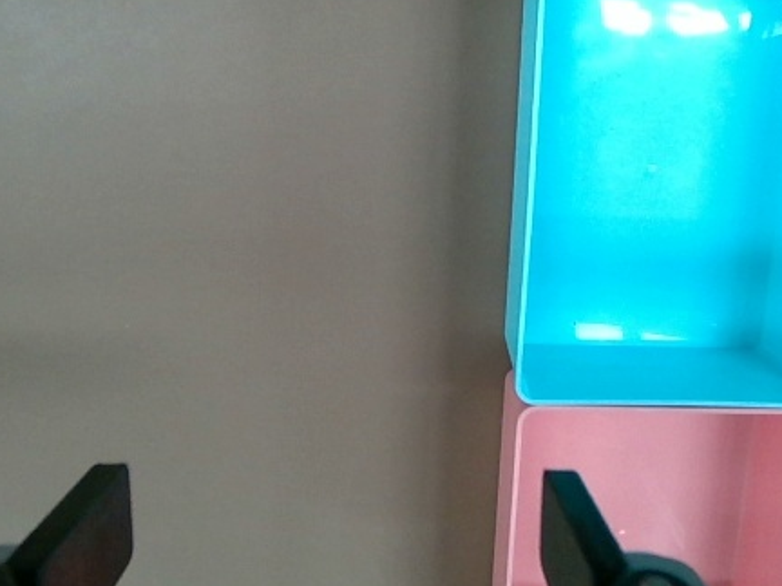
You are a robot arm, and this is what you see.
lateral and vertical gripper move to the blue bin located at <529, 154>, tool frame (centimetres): right 11.0, up 7.3
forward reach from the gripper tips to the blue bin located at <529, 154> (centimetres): 32.4
